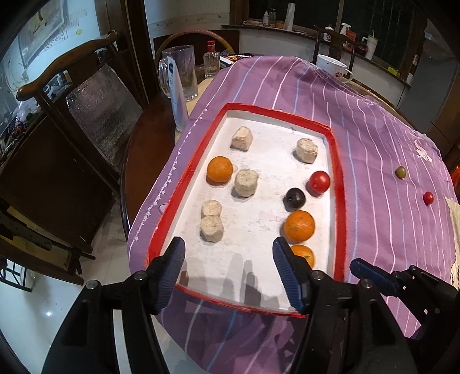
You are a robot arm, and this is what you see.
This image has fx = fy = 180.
greater camera distance (the white mug at (x=336, y=68), the red-rimmed white tray) ... white mug
lens-to-beige octagonal chunk at (x=211, y=226) distance (mm) ... 178
point-to-point distance the red-rimmed white tray at (x=233, y=272)–the small bottle at (x=211, y=59) (mm) ... 585
the beige octagonal chunk at (x=211, y=226) width, estimated (mm) ... 23
